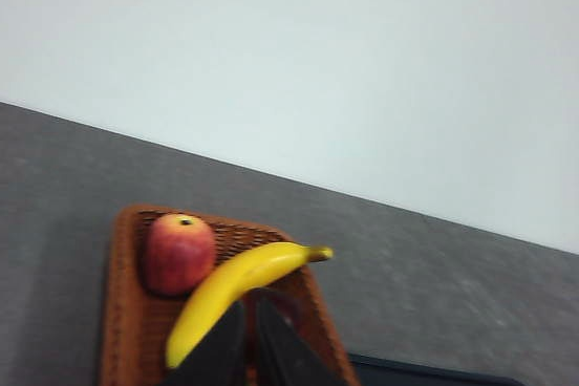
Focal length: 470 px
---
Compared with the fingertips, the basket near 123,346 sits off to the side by 90 mm left.
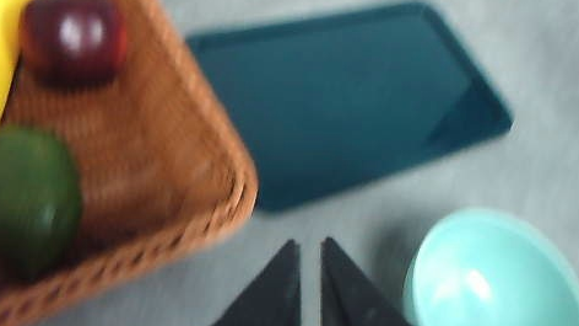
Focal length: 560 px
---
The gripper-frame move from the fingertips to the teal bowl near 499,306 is 127 mm right, 182 mm down and 209 mm forward.
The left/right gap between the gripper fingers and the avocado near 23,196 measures 146 mm left.
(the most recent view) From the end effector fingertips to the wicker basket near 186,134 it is 238 mm.
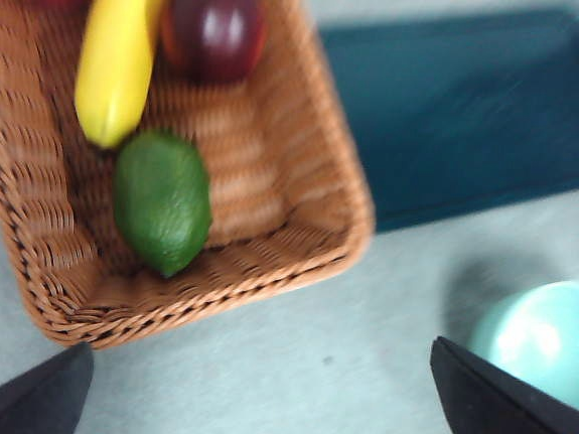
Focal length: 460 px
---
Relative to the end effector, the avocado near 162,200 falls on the left.
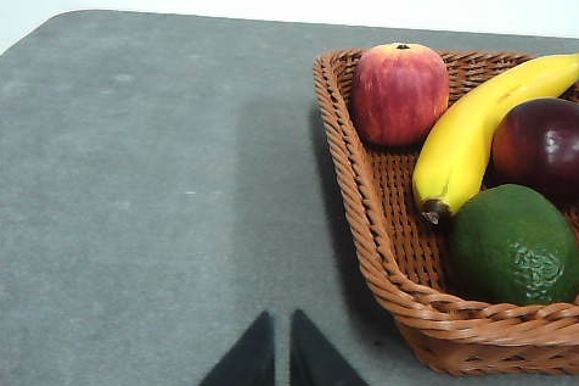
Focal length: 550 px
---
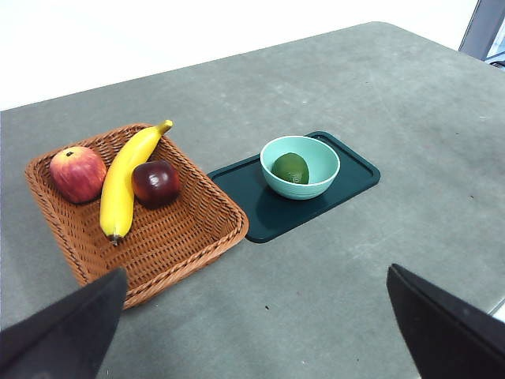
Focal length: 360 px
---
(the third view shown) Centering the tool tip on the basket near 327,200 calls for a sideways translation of 38 mm right.
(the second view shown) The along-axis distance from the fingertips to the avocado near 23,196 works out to 145 mm.
